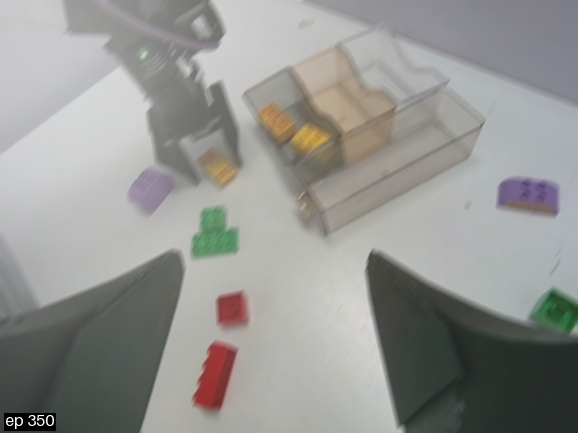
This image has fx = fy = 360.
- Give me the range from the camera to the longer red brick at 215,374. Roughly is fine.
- 37 cm
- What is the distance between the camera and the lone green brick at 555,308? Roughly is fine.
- 35 cm
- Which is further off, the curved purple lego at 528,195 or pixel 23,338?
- the curved purple lego at 528,195
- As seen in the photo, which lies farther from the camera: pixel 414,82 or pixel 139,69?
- pixel 414,82
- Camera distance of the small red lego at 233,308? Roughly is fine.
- 41 cm
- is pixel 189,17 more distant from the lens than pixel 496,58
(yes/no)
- no
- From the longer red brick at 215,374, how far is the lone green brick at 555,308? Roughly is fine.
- 35 cm
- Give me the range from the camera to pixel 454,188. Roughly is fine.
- 45 cm
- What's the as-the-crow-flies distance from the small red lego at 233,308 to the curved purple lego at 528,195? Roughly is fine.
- 37 cm
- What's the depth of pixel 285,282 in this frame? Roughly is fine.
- 43 cm
